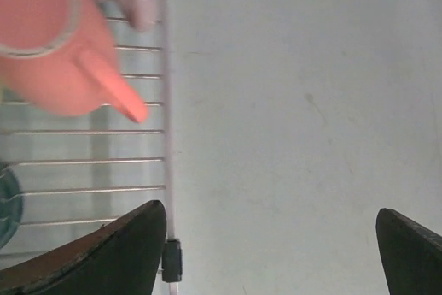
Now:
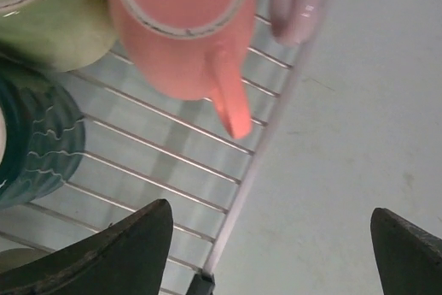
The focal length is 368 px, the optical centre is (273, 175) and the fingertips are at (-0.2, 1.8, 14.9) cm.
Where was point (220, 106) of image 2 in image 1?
[117, 104]
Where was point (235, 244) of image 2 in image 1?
[190, 211]
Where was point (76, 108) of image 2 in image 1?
out of view
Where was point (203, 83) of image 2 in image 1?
[89, 88]
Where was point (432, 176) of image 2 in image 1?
[327, 87]
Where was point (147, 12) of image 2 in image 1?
[5, 44]
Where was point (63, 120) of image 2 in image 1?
out of view
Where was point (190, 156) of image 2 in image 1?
[119, 156]
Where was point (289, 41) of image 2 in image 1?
[142, 24]
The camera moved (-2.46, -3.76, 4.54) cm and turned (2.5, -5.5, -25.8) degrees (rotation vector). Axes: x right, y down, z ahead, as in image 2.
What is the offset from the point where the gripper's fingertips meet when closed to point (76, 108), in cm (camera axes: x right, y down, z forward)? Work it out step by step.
Match in image 1: out of view, so can't triangulate
Estimated depth ≈ 23.7 cm
Right of the camera = (x - centre x) * depth / focal length = (76 - 273) * 23.7 / 368 = -12.7 cm
Down from the camera = (y - centre y) * depth / focal length = (108 - 175) * 23.7 / 368 = -4.3 cm
From the fingertips = (right, down, depth) - fingertips = (-12.7, -4.3, 23.7) - (-0.2, 1.8, 14.9) = (-12.5, -6.1, 8.8) cm
Would closing now pinch that exact spot? no
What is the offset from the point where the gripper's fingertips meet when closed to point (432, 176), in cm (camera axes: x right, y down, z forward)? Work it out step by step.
Match in image 1: (327, 87)
Lens distortion: small
Corrected for the turn = (327, 87) rotated by (-2.5, 5.5, 25.8) degrees = (392, 142)
Parallax in x = 392 - 432 = -40 px
Pixels from centre = 392 - 273 = 119 px
Depth = (focal length * move right - pixels from centre * move ahead) / parallax = (368 * (-2.46) - 119 * 4.54) / (-40) = (-905.28 - 540.26) / (-40) = -1445.54 / (-40) = 36.1 cm
Right of the camera = (x - centre x) * depth / focal length = (432 - 273) * 36.1 / 368 = 15.6 cm
Down from the camera = (y - centre y) * depth / focal length = (176 - 175) * 36.1 / 368 = 0.1 cm
From the fingertips = (right, down, depth) - fingertips = (15.6, 0.1, 36.1) - (-0.2, 1.8, 14.9) = (15.8, -1.7, 21.2) cm
Would closing now pinch that exact spot? no
